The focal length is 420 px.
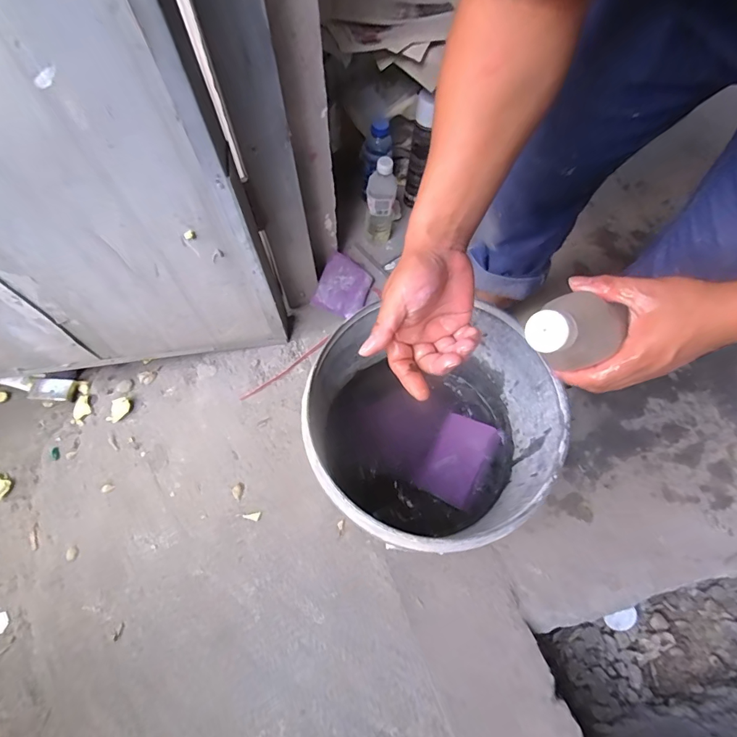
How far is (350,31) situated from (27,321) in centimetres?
79.3

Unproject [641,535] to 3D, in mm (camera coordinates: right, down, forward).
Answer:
(510, 312, 787)

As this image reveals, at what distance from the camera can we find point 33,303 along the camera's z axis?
0.72m

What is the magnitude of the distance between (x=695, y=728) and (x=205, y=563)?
915 millimetres

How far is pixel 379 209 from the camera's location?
0.94 metres

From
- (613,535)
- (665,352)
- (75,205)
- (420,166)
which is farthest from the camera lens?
(420,166)

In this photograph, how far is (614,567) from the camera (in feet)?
2.50

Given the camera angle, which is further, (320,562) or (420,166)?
(420,166)

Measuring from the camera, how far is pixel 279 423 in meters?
0.87

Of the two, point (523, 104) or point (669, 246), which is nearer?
point (523, 104)

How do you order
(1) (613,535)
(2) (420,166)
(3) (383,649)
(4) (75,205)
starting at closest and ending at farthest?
(4) (75,205) < (3) (383,649) < (1) (613,535) < (2) (420,166)

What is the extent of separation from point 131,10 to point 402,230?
0.77 m

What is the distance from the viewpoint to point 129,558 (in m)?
0.83

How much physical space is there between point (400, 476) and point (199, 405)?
1.693ft

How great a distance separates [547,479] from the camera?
0.46 m

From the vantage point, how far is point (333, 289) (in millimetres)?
951

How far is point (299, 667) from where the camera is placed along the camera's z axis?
0.71 meters

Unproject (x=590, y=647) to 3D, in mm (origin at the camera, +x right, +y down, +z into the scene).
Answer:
(456, 575, 868)

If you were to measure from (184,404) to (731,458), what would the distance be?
45.57 inches

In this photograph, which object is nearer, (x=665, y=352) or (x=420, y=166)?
(x=665, y=352)

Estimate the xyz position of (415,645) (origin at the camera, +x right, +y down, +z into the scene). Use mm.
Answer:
(78, 461, 701)

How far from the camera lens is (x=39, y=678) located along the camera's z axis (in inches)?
31.56

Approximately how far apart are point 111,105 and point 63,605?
90.2 centimetres
